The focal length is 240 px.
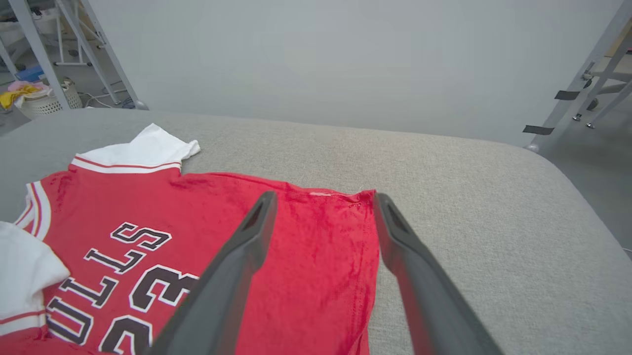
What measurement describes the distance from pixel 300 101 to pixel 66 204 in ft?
1.706

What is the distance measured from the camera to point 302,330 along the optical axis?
0.654ft

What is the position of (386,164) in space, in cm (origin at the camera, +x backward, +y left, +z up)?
(-35.3, -10.4, 1.7)

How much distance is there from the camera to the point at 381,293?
22.0cm

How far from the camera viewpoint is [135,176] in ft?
1.064

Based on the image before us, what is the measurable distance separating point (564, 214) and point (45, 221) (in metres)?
0.648

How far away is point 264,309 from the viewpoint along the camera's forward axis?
0.212 m

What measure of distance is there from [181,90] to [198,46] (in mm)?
171

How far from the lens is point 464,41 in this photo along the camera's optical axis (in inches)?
18.98

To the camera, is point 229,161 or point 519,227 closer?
point 519,227

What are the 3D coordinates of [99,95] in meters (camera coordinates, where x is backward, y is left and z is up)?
(-1.443, 1.335, 0.505)

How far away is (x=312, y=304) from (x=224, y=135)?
1.019 ft

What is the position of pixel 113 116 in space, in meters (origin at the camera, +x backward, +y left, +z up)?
(-0.482, 0.414, 0.124)

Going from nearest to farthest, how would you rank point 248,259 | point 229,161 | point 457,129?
point 248,259 → point 229,161 → point 457,129

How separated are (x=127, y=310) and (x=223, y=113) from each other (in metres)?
0.639

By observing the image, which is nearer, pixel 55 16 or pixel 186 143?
pixel 186 143

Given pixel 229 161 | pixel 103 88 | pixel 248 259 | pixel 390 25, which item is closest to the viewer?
pixel 248 259

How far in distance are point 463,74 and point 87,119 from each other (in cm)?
80.4

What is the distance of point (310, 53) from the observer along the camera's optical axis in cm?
56.8

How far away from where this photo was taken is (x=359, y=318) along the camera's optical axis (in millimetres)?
203

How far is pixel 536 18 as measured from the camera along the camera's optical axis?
42.8 centimetres

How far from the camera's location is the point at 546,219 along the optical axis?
0.939 feet

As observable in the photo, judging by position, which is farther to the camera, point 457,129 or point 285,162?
point 457,129
